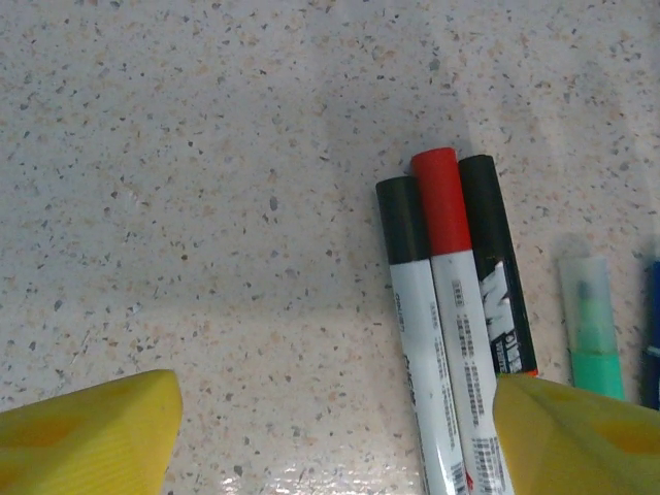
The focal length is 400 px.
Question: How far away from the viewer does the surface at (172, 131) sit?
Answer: approximately 161 mm

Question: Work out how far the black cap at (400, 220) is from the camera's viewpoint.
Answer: approximately 144 mm

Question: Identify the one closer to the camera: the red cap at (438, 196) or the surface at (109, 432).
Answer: the surface at (109, 432)

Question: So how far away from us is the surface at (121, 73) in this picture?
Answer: approximately 162 mm

